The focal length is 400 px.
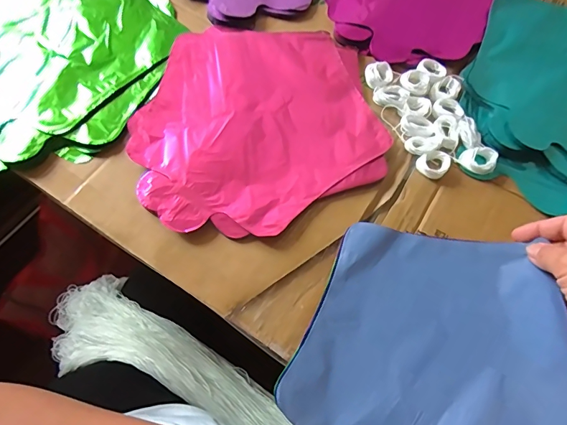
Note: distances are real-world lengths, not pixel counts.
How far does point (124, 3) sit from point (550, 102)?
19.11 inches

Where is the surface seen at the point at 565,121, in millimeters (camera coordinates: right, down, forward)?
(298, -96, 424)

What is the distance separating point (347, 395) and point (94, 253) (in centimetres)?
63.5

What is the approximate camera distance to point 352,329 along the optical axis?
322 millimetres

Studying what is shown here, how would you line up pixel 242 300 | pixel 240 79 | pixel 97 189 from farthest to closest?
pixel 240 79 → pixel 97 189 → pixel 242 300

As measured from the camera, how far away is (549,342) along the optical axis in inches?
12.33

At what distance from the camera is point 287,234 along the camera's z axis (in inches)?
13.96

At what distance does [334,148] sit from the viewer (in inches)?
15.40

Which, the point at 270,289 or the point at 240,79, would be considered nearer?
the point at 270,289

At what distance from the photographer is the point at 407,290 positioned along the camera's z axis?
1.104 ft

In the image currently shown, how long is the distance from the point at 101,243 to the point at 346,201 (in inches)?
22.98

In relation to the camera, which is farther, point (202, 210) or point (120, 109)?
point (120, 109)

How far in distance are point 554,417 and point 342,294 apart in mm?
178

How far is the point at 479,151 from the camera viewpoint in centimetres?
39.0

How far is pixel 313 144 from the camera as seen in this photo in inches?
15.48

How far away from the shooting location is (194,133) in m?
0.384

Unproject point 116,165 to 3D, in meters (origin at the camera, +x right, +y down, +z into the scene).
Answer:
(-0.156, -0.044, 0.375)

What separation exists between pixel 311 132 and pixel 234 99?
0.084 metres

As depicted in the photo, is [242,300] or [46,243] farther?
[46,243]

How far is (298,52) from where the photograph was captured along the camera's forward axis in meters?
0.439

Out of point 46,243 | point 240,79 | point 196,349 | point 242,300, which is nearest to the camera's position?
point 242,300

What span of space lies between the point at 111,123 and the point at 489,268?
1.214 feet

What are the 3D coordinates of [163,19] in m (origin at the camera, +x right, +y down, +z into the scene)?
(-0.134, -0.216, 0.450)
